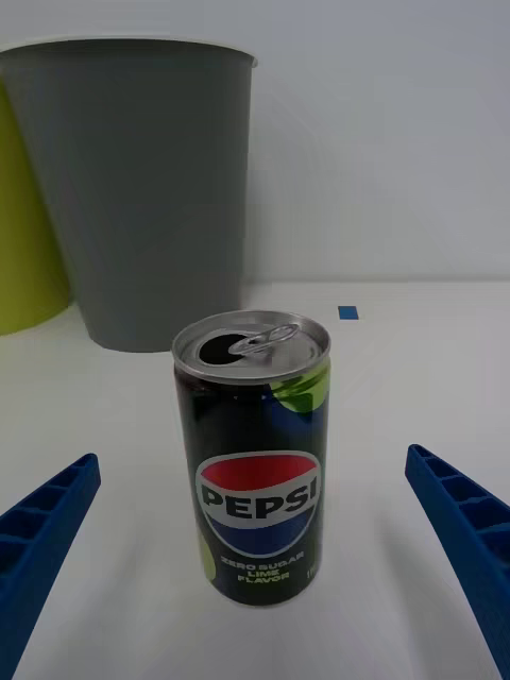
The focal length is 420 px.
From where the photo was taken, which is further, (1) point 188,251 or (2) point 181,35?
(2) point 181,35

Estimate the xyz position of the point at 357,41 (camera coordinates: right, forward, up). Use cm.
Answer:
(10.8, 41.5, 30.3)

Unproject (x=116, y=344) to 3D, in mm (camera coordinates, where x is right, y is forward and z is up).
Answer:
(-118, 367, -2)

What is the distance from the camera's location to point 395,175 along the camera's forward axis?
18.43 inches

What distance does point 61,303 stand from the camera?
46.4cm

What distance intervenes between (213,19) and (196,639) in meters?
0.509

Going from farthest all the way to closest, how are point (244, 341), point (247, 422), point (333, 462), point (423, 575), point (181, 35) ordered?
point (181, 35) > point (333, 462) > point (423, 575) > point (244, 341) > point (247, 422)

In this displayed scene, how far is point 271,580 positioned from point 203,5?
0.500 metres

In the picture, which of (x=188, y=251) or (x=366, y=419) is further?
(x=188, y=251)

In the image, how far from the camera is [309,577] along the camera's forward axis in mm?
163

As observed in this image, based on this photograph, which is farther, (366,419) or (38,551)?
(366,419)

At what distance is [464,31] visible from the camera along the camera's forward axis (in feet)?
1.330

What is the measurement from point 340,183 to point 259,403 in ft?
1.384

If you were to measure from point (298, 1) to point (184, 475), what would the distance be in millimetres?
452

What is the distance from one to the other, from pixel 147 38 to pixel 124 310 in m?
0.190

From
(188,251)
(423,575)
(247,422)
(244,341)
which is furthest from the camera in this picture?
(188,251)

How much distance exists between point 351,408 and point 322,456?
0.140 meters

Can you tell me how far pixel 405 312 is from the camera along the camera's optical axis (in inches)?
16.81

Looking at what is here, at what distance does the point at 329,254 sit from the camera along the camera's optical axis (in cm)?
51.3

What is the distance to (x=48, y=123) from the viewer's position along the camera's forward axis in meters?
0.281

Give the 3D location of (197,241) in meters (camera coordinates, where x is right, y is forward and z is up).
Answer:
(-0.043, 0.335, 0.081)

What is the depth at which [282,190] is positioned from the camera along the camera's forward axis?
483mm

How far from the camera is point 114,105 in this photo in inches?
10.55
